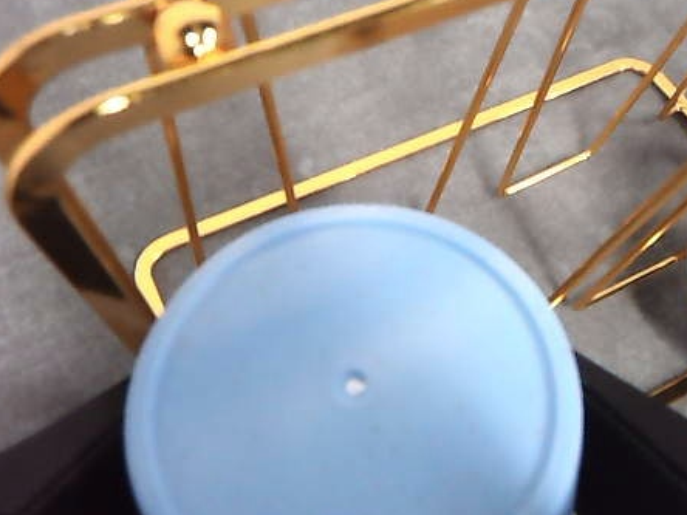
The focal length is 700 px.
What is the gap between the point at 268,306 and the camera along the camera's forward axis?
9.3 cm

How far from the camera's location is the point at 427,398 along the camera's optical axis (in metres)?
0.09

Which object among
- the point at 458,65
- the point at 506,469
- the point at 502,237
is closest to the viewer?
the point at 506,469

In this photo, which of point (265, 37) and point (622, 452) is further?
point (265, 37)

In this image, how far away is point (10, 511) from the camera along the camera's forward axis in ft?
0.26

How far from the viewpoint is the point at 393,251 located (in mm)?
97

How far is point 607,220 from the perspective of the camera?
0.27 meters

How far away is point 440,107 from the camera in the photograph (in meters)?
0.29

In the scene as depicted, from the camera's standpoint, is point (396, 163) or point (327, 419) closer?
point (327, 419)

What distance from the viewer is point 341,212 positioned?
0.329ft

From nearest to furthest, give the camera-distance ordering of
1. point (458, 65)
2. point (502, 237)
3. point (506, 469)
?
point (506, 469)
point (502, 237)
point (458, 65)

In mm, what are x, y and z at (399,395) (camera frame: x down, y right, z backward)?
(17, 7, -86)

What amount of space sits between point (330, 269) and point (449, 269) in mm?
16

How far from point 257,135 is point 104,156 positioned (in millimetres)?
59

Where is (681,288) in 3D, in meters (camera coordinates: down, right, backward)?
(0.012, 0.127, -0.261)

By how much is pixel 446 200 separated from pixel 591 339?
0.243 feet

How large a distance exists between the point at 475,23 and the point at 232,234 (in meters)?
0.15

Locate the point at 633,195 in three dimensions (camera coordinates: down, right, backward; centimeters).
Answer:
(-2.5, 11.6, -27.7)

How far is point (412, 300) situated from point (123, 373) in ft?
0.57

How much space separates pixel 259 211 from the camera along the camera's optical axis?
26.7 cm

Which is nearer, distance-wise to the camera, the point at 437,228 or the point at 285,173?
the point at 437,228

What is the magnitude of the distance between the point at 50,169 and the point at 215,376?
31mm

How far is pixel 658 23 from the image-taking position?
315 mm
